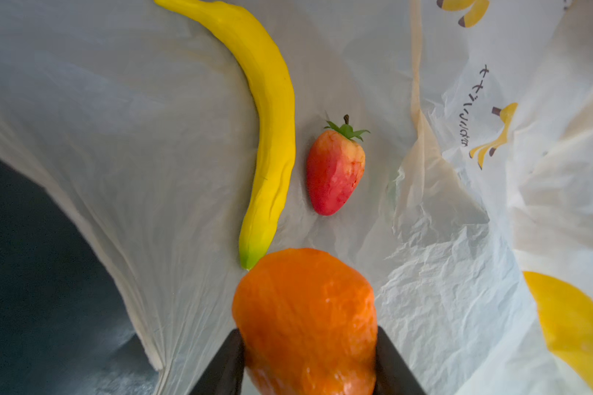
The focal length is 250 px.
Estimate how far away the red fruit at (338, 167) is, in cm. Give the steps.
Physical size ≈ 5.2 cm
Opposite edges: (310, 149), (359, 181)
Apparent size = √((359 − 310)² + (181 − 149)²) = 59 px
Distance from the camera = focal length × physical size / apparent size = 250 × 5.2 / 59 = 22.0 cm
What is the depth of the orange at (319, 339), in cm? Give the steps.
Physical size ≈ 4.4 cm
Opposite edges: (245, 346), (376, 335)
Apparent size = √((376 − 245)² + (346 − 335)²) = 131 px
Distance from the camera = focal length × physical size / apparent size = 250 × 4.4 / 131 = 8.4 cm
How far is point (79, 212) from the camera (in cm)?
13.7
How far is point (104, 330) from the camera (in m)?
0.145
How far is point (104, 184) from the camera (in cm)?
14.4
